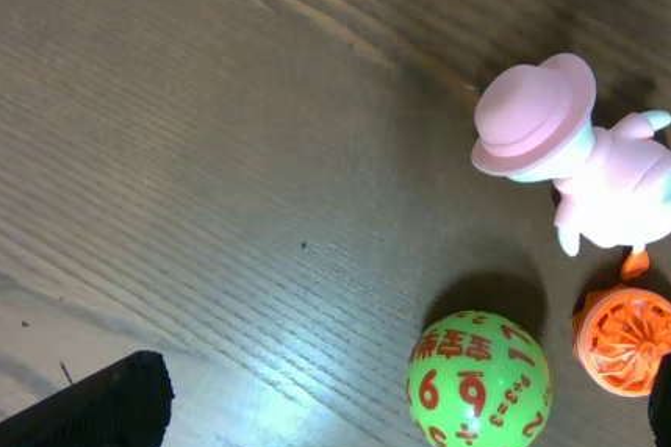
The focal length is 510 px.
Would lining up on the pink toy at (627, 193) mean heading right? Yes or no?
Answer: yes
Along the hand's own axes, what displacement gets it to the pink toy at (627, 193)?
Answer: right: 10.1 centimetres; down: 2.3 centimetres; forward: 13.0 centimetres
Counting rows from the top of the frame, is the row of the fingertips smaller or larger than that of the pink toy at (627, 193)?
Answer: larger
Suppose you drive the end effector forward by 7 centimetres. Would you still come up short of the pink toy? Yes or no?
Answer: yes
